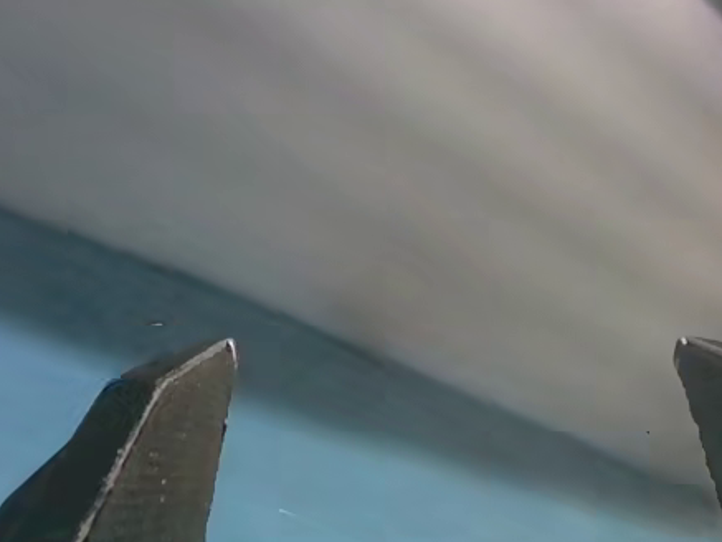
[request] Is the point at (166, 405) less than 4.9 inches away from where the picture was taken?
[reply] Yes
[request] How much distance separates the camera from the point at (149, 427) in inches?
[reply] ~2.8 inches
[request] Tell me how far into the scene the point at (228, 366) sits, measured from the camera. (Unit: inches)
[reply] ~4.1 inches
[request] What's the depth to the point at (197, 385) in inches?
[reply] ~3.5 inches
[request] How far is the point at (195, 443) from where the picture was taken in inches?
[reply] ~3.5 inches
